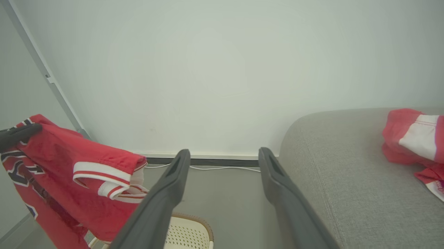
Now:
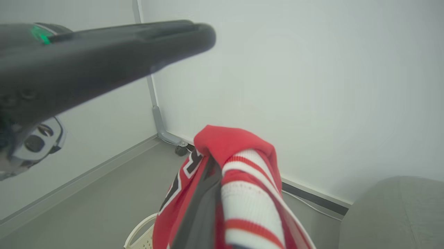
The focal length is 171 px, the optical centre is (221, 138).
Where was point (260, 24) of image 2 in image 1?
[154, 21]
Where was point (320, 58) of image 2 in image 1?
[214, 41]
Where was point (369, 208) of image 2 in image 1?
[285, 149]
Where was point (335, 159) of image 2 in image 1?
[258, 123]
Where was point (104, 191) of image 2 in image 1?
[47, 237]
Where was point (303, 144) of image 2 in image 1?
[230, 120]
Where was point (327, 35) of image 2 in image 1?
[213, 21]
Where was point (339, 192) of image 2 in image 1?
[272, 149]
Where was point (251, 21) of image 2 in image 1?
[146, 21]
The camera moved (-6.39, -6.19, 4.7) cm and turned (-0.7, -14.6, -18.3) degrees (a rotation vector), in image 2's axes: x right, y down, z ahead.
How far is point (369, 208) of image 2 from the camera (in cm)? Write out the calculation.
Match in image 1: (285, 149)
Lens distortion: too large to triangulate
Depth ≈ 38.8 cm
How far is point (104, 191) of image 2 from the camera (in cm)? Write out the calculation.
Match in image 1: (47, 237)
Lens distortion: too large to triangulate
Depth ≈ 73.5 cm
